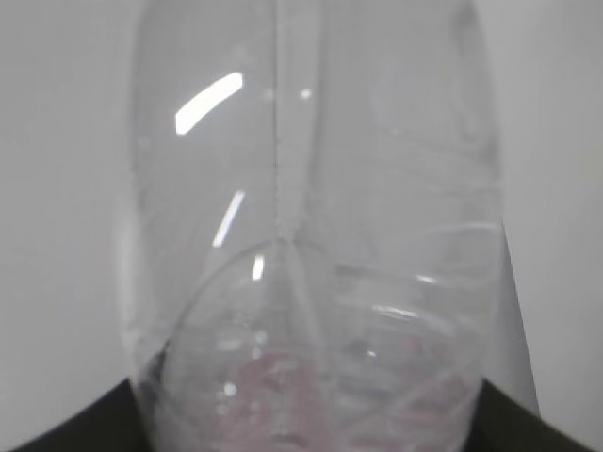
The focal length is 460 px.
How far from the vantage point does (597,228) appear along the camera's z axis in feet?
0.931

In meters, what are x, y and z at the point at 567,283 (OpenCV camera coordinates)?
(0.179, 0.049, 0.314)

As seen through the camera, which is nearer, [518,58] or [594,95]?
[594,95]

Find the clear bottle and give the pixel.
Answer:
(311,236)

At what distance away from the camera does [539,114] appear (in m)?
0.336

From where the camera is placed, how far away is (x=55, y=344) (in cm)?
30.5

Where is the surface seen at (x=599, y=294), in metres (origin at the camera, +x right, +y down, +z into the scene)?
(0.181, 0.051, 0.285)

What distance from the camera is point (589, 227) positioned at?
0.291m

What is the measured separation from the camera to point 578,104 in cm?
29.5

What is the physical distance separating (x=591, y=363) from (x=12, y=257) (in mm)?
384

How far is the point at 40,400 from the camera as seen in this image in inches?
11.62

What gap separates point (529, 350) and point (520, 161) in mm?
146

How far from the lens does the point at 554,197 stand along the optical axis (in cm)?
32.3

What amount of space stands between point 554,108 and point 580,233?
8.6 centimetres

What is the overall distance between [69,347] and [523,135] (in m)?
0.358

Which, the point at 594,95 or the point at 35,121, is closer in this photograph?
the point at 594,95

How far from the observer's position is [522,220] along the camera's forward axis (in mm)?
365
